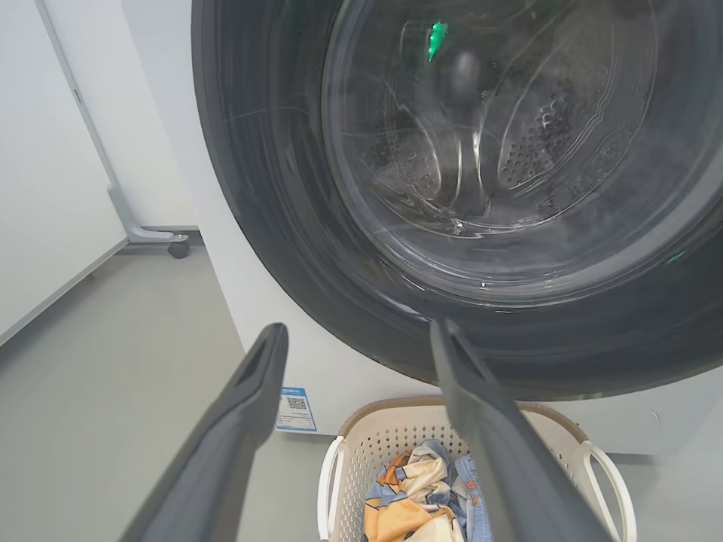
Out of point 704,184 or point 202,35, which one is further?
point 704,184

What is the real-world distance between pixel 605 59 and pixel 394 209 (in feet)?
0.704

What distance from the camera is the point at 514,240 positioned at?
388 mm

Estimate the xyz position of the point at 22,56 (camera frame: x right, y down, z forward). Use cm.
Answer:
(-75.1, -48.1, 77.8)

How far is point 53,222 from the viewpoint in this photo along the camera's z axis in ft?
2.828

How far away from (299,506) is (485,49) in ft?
1.893

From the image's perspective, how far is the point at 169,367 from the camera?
74.5 centimetres

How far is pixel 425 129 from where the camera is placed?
0.361 metres

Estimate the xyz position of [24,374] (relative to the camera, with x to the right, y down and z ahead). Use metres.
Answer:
(-0.726, 0.222, 0.739)

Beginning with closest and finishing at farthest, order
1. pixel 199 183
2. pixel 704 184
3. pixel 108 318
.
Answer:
1. pixel 704 184
2. pixel 199 183
3. pixel 108 318

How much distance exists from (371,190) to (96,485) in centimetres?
60.1

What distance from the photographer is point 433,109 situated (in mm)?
352

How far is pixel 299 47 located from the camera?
28.8 cm

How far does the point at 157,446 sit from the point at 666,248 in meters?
0.726

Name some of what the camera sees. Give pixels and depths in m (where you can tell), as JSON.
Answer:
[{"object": "white washing machine", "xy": [260, 323]}, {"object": "clothes", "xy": [411, 489], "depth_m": 0.420}, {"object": "basket", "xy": [389, 441], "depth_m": 0.470}, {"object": "blue QR sticker", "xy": [295, 408], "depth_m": 0.521}]

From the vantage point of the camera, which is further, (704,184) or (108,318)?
(108,318)

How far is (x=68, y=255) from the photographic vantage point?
2.966 ft

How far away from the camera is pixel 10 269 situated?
0.763 metres
